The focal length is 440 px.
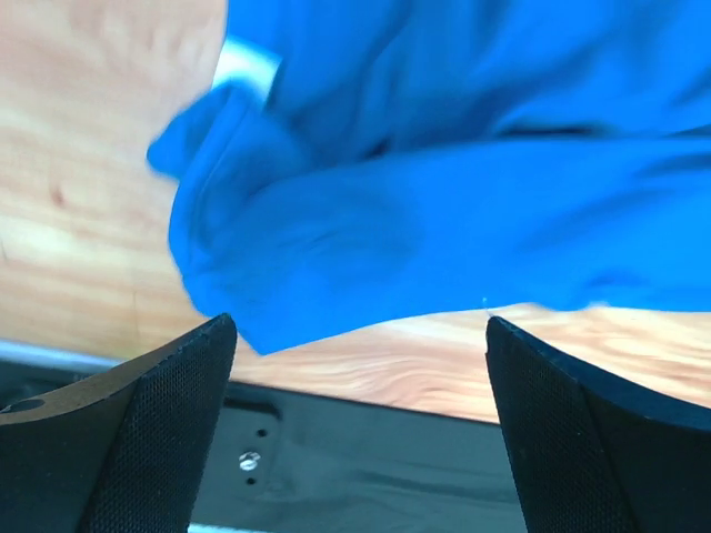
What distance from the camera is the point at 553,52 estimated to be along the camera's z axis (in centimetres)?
18.5

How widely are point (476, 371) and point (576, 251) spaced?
3.71 inches

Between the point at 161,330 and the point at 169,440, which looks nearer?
the point at 169,440

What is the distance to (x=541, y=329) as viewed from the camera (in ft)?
0.85

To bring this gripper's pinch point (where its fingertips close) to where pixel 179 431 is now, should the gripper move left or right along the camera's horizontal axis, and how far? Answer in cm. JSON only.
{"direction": "left", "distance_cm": 4.3}

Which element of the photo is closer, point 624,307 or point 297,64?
point 297,64

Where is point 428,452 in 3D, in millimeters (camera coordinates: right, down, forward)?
(43, 122, 287)

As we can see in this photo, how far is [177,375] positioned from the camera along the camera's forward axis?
0.335 ft

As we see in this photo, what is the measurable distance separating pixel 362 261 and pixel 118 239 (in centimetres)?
12.4

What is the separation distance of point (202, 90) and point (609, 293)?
9.09 inches

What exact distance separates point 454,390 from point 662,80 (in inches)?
7.61

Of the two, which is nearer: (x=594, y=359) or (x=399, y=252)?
(x=399, y=252)

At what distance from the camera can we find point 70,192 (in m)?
0.21

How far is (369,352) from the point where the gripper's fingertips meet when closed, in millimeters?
110

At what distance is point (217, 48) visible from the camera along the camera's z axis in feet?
0.62

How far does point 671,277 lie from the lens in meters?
0.23

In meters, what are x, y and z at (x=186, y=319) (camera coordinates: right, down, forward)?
(-0.097, 0.027, 0.237)

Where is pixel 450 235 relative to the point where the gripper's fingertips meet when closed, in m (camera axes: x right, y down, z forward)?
(0.044, -0.037, 0.063)

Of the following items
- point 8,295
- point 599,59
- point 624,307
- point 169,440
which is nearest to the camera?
point 169,440

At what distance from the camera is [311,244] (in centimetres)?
21.1

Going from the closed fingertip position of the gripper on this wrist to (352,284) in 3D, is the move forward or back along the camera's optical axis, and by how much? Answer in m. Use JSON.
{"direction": "forward", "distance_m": 0.073}

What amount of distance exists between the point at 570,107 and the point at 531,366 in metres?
0.14

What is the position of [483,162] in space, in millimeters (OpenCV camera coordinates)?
(55, -49, 198)

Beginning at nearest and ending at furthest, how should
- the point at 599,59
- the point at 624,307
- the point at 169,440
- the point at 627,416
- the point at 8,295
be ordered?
the point at 627,416 → the point at 169,440 → the point at 599,59 → the point at 8,295 → the point at 624,307

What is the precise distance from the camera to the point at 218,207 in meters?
0.20

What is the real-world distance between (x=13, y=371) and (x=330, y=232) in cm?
19.6

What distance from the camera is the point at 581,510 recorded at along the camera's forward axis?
0.277 ft
